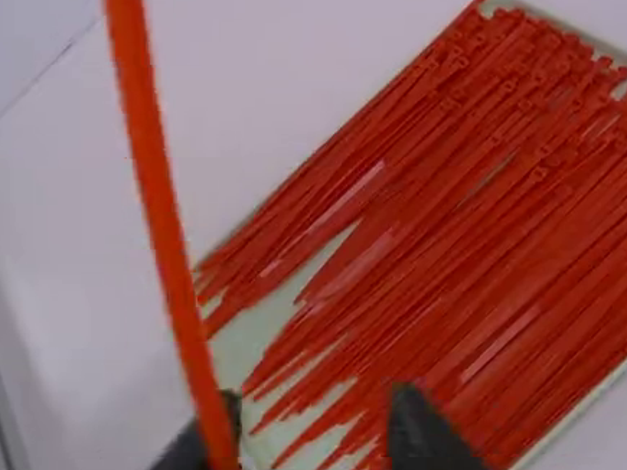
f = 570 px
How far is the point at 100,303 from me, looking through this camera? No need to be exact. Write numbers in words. Fifty centimetres.
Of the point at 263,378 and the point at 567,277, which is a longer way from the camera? The point at 263,378.
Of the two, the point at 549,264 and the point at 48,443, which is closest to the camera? The point at 549,264.
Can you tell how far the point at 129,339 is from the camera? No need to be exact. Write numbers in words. Forty-seven centimetres.
